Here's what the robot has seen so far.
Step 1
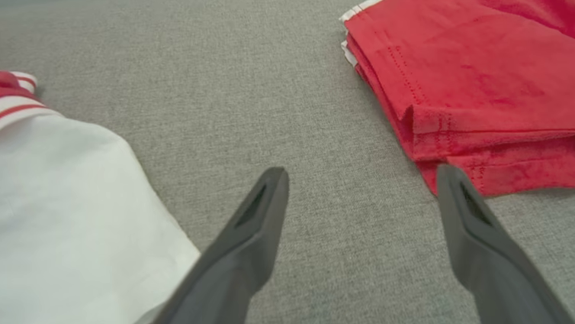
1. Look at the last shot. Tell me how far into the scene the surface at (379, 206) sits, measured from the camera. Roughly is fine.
The surface at (379, 206) sits about 17 cm away.
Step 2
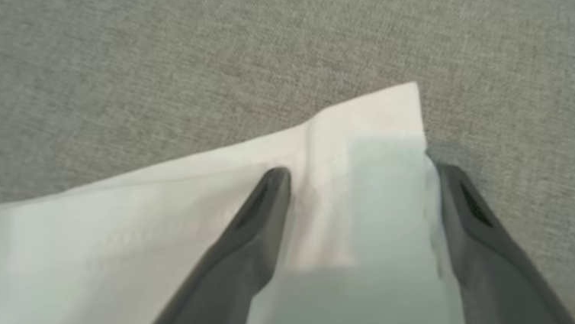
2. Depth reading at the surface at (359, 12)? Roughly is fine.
Depth: 12 cm.
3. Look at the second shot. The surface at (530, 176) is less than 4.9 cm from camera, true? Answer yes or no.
No.
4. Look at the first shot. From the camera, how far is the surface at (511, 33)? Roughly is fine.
Roughly 18 cm from the viewpoint.
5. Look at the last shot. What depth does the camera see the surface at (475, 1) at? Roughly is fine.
11 cm.
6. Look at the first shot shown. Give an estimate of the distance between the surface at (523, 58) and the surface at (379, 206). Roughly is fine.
I'd say 11 cm.
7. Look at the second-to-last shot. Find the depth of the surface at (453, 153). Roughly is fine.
Around 16 cm.
